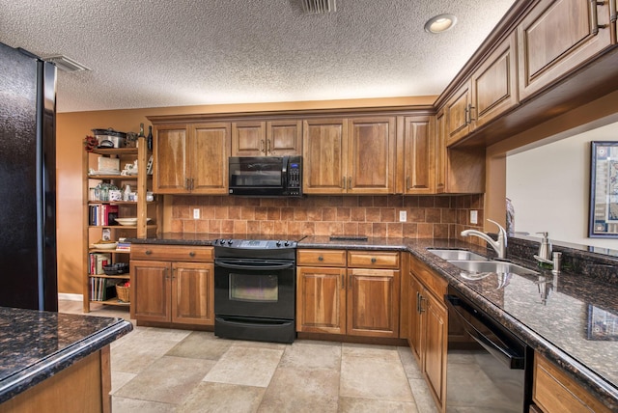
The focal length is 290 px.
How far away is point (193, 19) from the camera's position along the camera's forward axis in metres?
1.85

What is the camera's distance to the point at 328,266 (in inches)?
99.4

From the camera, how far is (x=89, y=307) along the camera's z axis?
10.8ft

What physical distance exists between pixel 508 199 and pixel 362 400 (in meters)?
1.83

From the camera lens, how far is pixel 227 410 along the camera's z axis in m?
1.71

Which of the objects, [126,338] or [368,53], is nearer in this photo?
[368,53]

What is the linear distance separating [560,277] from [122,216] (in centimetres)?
409

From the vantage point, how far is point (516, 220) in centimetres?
219

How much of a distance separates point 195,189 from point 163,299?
1133 millimetres

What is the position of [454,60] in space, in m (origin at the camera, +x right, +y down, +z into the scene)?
(1.18, -1.18, 2.32)

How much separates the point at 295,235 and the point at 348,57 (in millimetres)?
1768

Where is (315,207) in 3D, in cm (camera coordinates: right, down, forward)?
(7, 2, 318)

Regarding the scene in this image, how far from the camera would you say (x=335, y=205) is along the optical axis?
3.15m

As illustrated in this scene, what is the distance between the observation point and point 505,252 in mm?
1900

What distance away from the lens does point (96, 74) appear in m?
2.62

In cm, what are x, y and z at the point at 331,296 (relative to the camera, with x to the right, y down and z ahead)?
(20, 79, 252)

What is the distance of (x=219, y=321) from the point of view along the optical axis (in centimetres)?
261

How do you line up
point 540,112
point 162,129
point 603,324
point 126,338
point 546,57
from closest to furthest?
1. point 603,324
2. point 546,57
3. point 540,112
4. point 126,338
5. point 162,129

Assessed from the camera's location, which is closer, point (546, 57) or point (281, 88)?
point (546, 57)

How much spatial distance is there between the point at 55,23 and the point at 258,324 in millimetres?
2663

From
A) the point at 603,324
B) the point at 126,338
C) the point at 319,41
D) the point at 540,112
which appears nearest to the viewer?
the point at 603,324

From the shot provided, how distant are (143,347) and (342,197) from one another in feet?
7.62

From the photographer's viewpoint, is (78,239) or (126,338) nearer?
(126,338)
